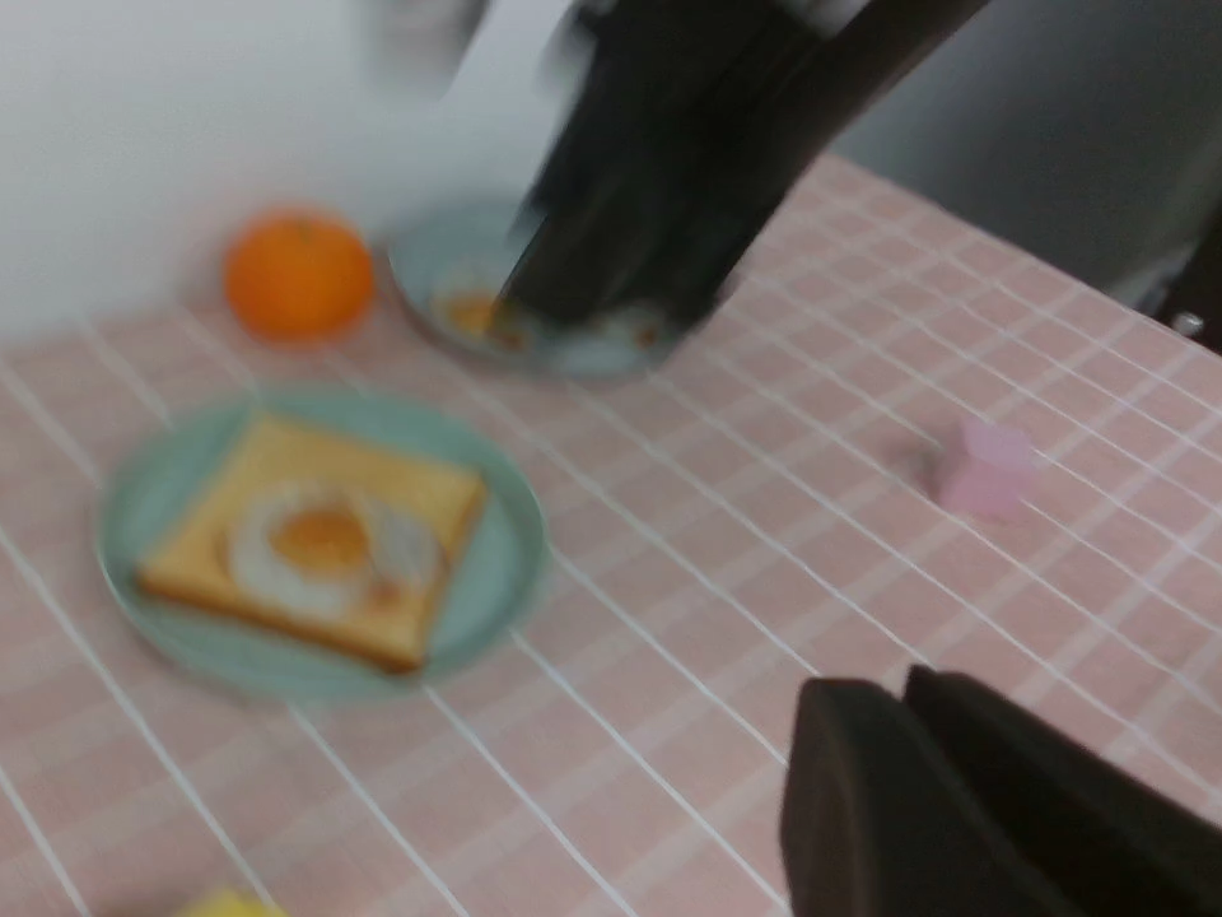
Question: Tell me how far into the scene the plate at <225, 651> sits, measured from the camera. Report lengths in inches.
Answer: Around 17.3 inches.

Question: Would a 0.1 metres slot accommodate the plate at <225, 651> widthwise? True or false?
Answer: False

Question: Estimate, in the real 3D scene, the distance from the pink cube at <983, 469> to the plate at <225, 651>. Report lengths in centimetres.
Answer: 38.1 centimetres

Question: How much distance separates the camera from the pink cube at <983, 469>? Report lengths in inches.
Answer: About 22.5 inches from the camera.

